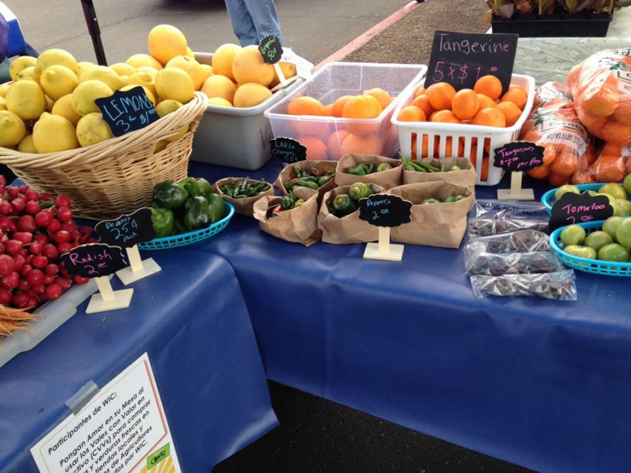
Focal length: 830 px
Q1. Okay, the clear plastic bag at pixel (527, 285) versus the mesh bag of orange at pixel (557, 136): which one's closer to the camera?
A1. clear plastic bag

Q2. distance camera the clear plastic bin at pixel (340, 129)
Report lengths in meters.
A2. 1.93

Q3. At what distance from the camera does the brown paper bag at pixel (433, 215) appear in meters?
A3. 1.66

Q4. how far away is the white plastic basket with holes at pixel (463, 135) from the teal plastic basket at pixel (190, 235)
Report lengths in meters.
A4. 0.63

